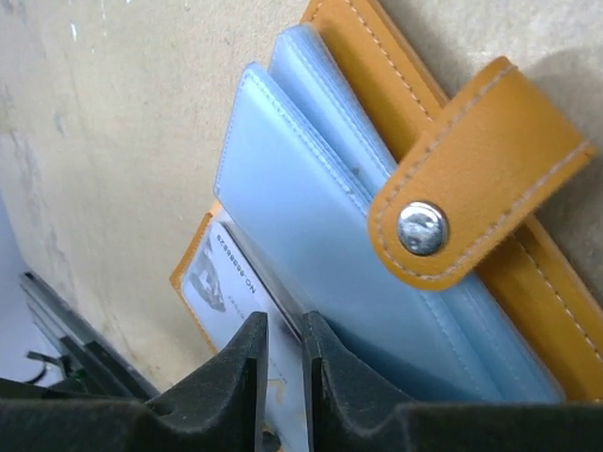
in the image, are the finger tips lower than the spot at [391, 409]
no
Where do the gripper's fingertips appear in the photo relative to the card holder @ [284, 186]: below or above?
below
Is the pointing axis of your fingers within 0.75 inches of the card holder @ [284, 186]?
no
